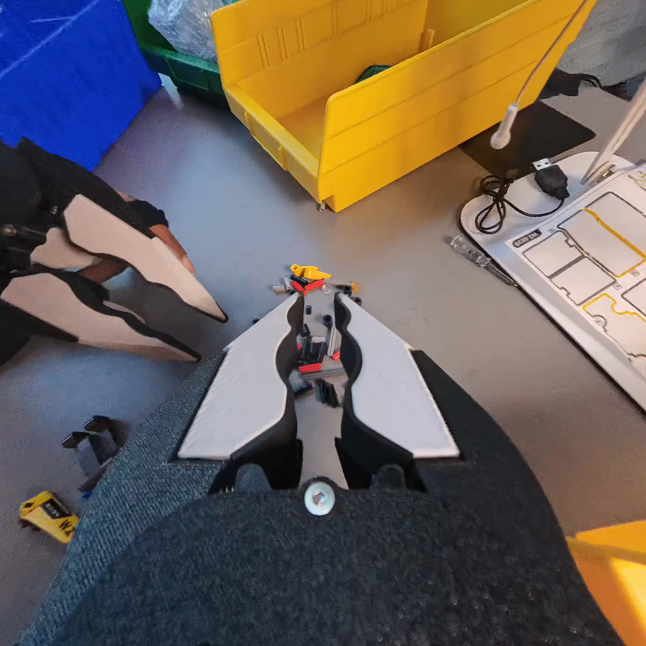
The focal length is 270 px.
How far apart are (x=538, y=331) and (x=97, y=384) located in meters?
0.34

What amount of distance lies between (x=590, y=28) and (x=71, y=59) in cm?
272.7

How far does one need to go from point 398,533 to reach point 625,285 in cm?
24.7

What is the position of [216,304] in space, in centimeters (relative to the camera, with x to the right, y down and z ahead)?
(-7.1, -1.2, 18.2)

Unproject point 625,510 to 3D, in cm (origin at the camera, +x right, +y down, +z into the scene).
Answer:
(16.2, 10.1, 14.5)

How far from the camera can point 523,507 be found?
54 millimetres

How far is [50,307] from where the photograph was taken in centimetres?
14.9

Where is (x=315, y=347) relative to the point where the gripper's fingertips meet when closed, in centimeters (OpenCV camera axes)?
(-0.5, 3.3, 4.9)

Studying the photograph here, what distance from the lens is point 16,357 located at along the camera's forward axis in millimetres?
236

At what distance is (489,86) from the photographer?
0.784 feet

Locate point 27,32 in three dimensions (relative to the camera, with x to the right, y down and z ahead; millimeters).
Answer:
(-443, -436, 406)

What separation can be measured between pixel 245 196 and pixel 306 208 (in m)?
0.07

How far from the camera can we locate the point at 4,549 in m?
0.17

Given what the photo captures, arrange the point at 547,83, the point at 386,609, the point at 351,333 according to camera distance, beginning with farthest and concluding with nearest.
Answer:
the point at 547,83 → the point at 351,333 → the point at 386,609

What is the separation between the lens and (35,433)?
0.20 metres

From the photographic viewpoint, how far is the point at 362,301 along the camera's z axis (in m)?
0.22

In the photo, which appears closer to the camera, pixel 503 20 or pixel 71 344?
pixel 503 20

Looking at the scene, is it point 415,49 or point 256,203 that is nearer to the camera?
point 256,203

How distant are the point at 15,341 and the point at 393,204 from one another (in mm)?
361

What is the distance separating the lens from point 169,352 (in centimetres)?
17.3

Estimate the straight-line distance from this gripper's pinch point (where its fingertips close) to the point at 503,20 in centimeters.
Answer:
23.9

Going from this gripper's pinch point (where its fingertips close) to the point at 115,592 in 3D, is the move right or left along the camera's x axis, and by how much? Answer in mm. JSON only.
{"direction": "left", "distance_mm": 31}

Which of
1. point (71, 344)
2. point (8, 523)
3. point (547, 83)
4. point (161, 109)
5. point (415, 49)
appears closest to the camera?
point (8, 523)

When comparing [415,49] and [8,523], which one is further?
[415,49]

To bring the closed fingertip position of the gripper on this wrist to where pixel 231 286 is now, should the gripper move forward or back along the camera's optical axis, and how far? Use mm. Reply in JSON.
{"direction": "forward", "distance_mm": 91}

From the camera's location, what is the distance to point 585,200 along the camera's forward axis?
20.9 cm

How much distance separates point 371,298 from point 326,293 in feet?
0.12
